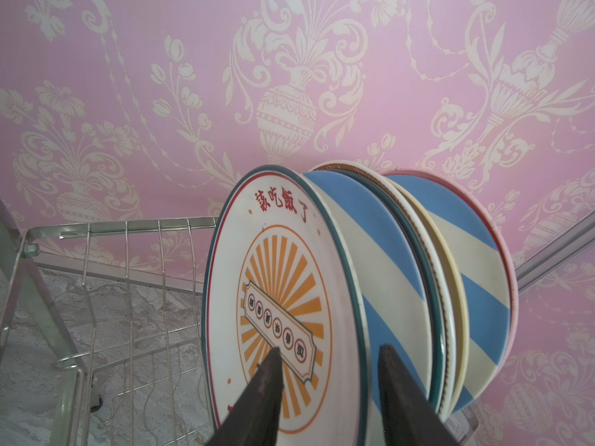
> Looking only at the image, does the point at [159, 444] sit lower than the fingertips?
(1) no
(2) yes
2
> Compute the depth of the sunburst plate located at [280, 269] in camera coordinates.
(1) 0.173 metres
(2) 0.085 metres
1
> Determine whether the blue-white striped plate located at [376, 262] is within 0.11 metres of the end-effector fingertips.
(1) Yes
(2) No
1
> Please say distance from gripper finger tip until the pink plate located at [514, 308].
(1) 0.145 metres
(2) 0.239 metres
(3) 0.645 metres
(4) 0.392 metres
1
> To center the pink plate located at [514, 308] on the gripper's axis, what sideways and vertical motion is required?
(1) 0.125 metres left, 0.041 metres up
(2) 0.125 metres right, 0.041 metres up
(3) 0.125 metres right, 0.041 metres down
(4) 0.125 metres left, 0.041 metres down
3
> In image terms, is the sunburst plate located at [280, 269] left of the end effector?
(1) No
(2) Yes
2
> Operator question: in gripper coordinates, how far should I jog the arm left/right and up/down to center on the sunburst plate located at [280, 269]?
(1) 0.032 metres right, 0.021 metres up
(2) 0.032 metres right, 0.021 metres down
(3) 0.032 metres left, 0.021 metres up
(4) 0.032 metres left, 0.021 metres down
4
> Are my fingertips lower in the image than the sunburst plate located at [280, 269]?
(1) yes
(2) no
1
